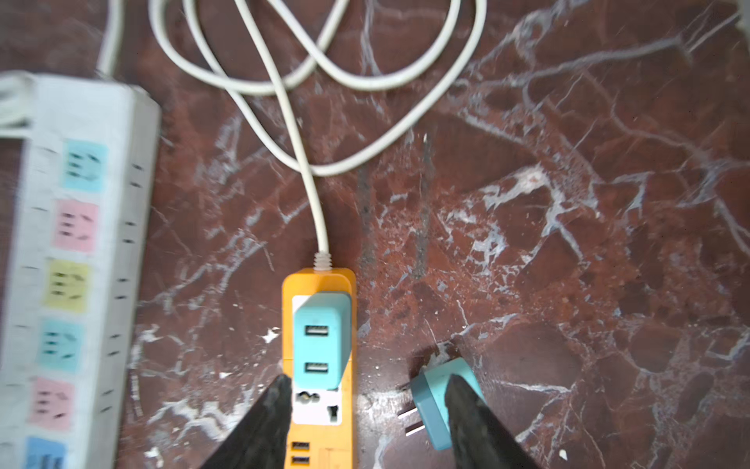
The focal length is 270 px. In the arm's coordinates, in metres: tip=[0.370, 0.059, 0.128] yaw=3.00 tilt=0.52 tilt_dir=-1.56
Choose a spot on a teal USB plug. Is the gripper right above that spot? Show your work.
Teal USB plug: pixel (321, 319)
Where the gripper would land: (375, 309)
Error right in the image ~ -0.025 m
Error up in the image ~ 0.012 m, ignoring height (the point only appears below the landing spot because of the viewpoint)
Image right, in the arm's axes = (cos(yaw), sin(yaw)) = (cos(3.00), sin(3.00)) = (-0.990, 0.141)
Image up, in the arm's axes = (-sin(yaw), cos(yaw)) = (-0.141, -0.990)
Move = error right * image right + error up * image up = -0.025 * (-0.990, 0.141) + 0.012 * (-0.141, -0.990) = (0.023, -0.015) m
New position = tip + move = (0.370, 0.059) + (0.023, -0.015) = (0.393, 0.044) m
Length of the move = sqrt(0.023**2 + (-0.015)**2) = 0.027 m
Lined up (within 0.02 m)? 0.027 >= 0.02, so no
